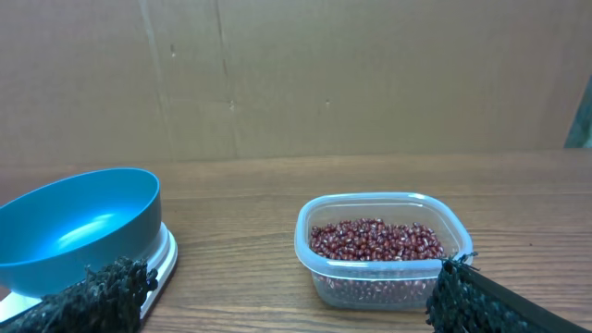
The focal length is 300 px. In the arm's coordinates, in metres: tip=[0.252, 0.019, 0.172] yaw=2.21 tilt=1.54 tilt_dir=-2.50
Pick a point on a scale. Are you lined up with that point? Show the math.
Scale: pixel (17, 303)
Going straight down, the gripper lands: below the picture
Error right in the picture: about -0.289 m
Error up in the picture: about 0.136 m
Picture right, in the arm's axes = (cos(yaw), sin(yaw)) = (cos(2.21), sin(2.21)) = (-0.597, 0.803)
Picture up, in the arm's axes = (-sin(yaw), cos(yaw)) = (-0.803, -0.597)
Move = error right * picture right + error up * picture up = -0.289 * (-0.597, 0.803) + 0.136 * (-0.803, -0.597) = (0.063, -0.313) m
Goal = tip + move = (0.252, 0.019) + (0.063, -0.313) = (0.315, -0.294) m
Distance to move = sqrt(0.063^2 + (-0.313)^2) = 0.319 m
Lined up (within 0.02 m)? 0.319 >= 0.02, so no
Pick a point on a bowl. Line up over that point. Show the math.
Bowl: pixel (85, 221)
Going straight down, the gripper lands: below the picture
Error right in the picture: about -0.270 m
Error up in the picture: about 0.230 m
Picture right, in the arm's axes = (cos(yaw), sin(yaw)) = (cos(2.21), sin(2.21)) = (-0.597, 0.803)
Picture up, in the arm's axes = (-sin(yaw), cos(yaw)) = (-0.803, -0.597)
Move = error right * picture right + error up * picture up = -0.270 * (-0.597, 0.803) + 0.230 * (-0.803, -0.597) = (-0.024, -0.354) m
Goal = tip + move = (0.252, 0.019) + (-0.024, -0.354) = (0.228, -0.335) m
Distance to move = sqrt((-0.024)^2 + (-0.354)^2) = 0.355 m
Lined up already (within 0.02 m)? 0.355 >= 0.02, so no
